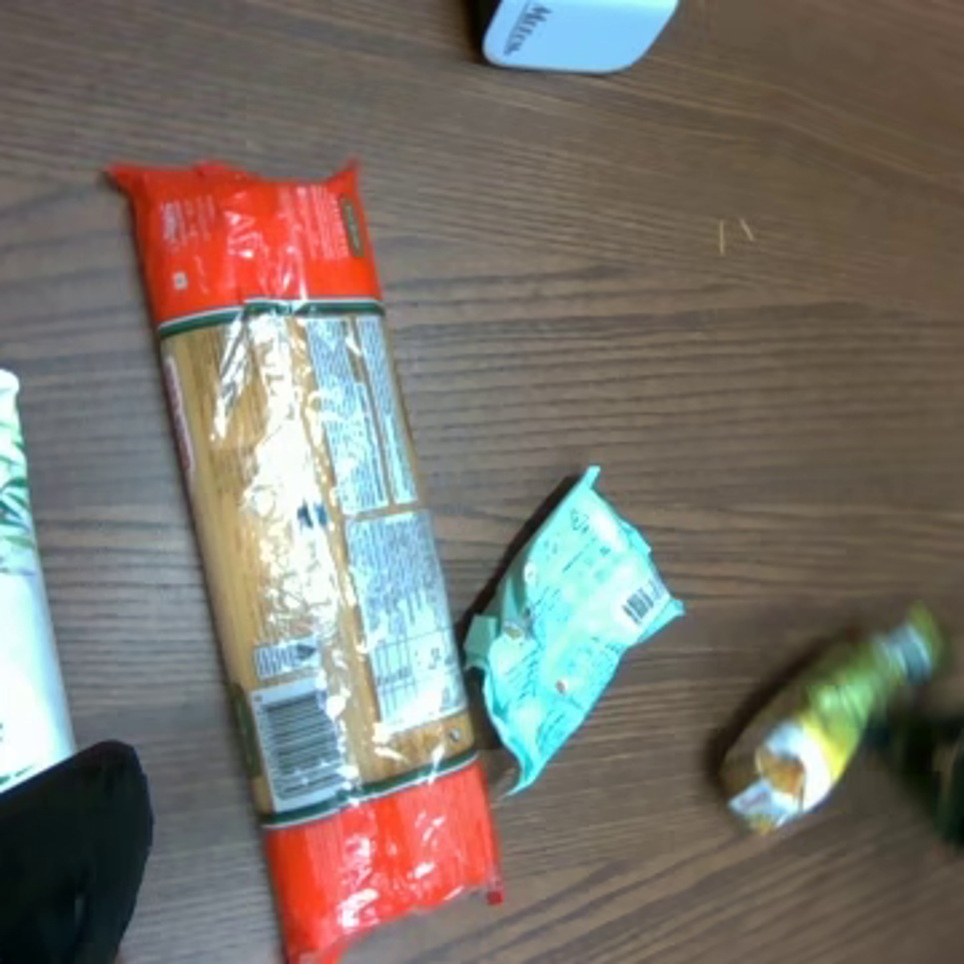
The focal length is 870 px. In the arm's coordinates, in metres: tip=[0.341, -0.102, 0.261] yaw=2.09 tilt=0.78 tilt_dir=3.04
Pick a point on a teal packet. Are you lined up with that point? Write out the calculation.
Teal packet: pixel (579, 603)
Where the gripper would land if lowered vertically: (236, 667)
Error right in the picture ≈ 0.136 m
Error up in the picture ≈ 0.025 m
Picture right, in the arm's axes = (cos(yaw), sin(yaw)) = (cos(2.09), sin(2.09)) = (-0.496, 0.868)
Picture up, in the arm's axes = (-sin(yaw), cos(yaw)) = (-0.868, -0.496)
Move = error right × picture right + error up × picture up = 0.136 × (-0.496, 0.868) + 0.025 × (-0.868, -0.496) = (-0.089, 0.106) m
Target = tip + move = (0.341, -0.102) + (-0.089, 0.106) = (0.252, 0.004) m
Length of the move = √((-0.089)² + 0.106²) = 0.138 m
Lined up (within 0.02 m)? 0.138 ≥ 0.02, so no
